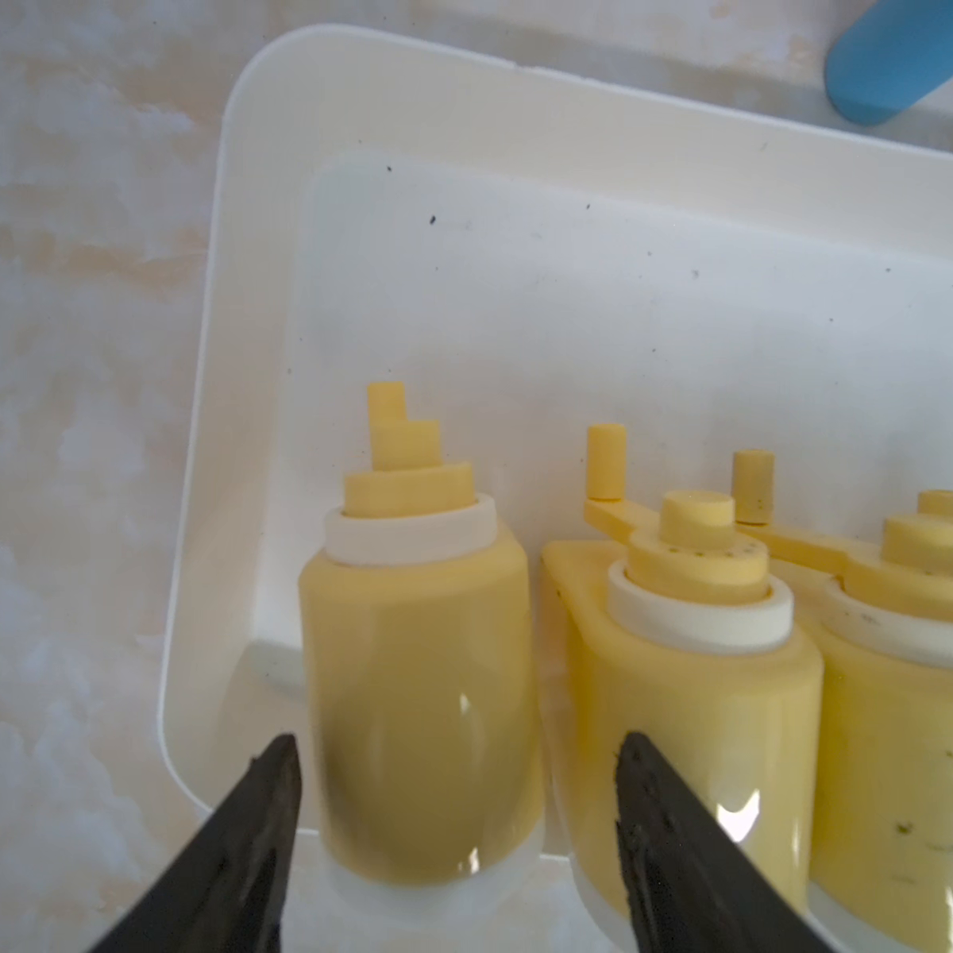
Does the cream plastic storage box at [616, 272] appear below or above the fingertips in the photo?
In the photo, the cream plastic storage box at [616, 272] is above the fingertips.

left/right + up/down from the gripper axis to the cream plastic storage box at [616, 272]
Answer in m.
Go 0.048 m to the right and 0.062 m up.

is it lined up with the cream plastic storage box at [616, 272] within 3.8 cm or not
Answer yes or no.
No.

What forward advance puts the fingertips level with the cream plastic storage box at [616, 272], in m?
It's 0.114 m.

